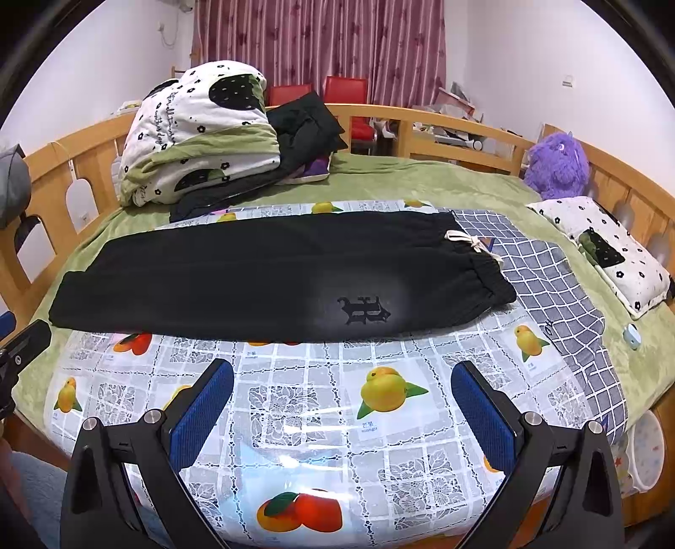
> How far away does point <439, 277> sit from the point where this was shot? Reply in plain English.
It's about 41.1 centimetres away.
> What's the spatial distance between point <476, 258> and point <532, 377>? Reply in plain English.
Somewhere around 23.9 centimetres.
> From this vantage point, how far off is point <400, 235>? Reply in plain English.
I'd say 52.2 centimetres.
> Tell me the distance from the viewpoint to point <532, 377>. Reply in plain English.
It's roughly 27.8 centimetres from the lens.
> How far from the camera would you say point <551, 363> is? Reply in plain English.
That's 29.1 centimetres.
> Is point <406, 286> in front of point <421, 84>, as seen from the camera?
yes
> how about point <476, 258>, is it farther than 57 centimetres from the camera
no
